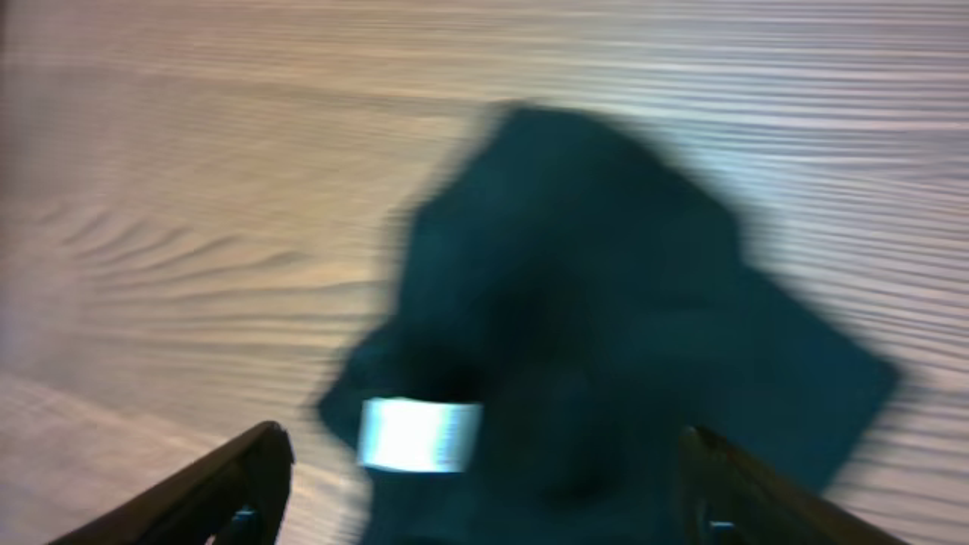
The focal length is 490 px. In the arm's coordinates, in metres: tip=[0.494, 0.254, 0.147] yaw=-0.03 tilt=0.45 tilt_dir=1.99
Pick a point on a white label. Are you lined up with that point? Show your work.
White label: at (418, 433)
Spot straight below the gripper: (545, 333)
Gap right in the image ≈ -0.065 m
Gap up in the image ≈ -0.055 m
Image right, in the arm's axes = (cos(yaw), sin(yaw)) = (cos(-0.03), sin(-0.03)) = (1.000, -0.030)
Image up, in the arm's axes = (-sin(yaw), cos(yaw)) = (0.030, 1.000)
Move = gap right · image right + gap up · image up = -0.065 · (1.000, -0.030) + (-0.055) · (0.030, 1.000) = (-0.067, -0.053) m
Target = tip + move = (0.494, 0.254) + (-0.067, -0.053) = (0.427, 0.201) m
Distance to move = √((-0.067)² + (-0.053)²) = 0.085 m
Lined up (within 0.02 m)? 0.085 ≥ 0.02, so no
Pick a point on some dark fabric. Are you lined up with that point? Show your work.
Dark fabric: at (586, 317)
Spot straight below the gripper: (545, 333)
Gap right in the image ≈ 0.021 m
Gap up in the image ≈ 0.009 m
Image right, in the arm's axes = (cos(yaw), sin(yaw)) = (cos(-0.03), sin(-0.03)) = (1.000, -0.030)
Image up, in the arm's axes = (-sin(yaw), cos(yaw)) = (0.030, 1.000)
Move = gap right · image right + gap up · image up = 0.021 · (1.000, -0.030) + 0.009 · (0.030, 1.000) = (0.021, 0.008) m
Target = tip + move = (0.494, 0.254) + (0.021, 0.008) = (0.515, 0.262) m
Distance to move = √(0.021² + 0.008²) = 0.022 m
Lined up (within 0.02 m)? 0.022 ≥ 0.02, so no
